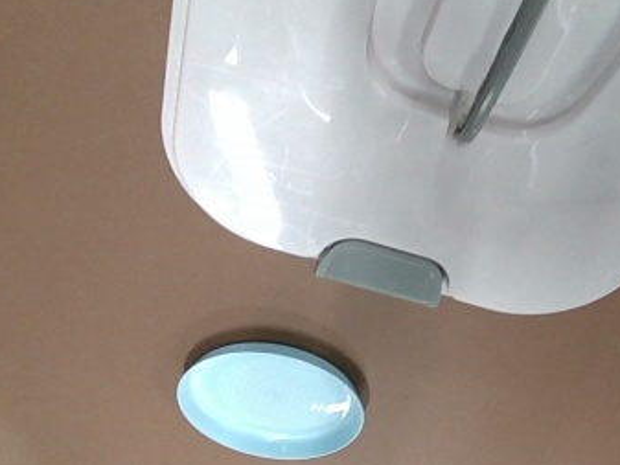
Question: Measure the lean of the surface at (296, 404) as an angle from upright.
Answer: about 88 degrees

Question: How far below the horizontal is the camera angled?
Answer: about 48 degrees

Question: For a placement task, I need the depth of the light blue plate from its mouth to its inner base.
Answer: about 0.4 in

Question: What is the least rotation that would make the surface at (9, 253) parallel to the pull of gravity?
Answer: about 90 degrees

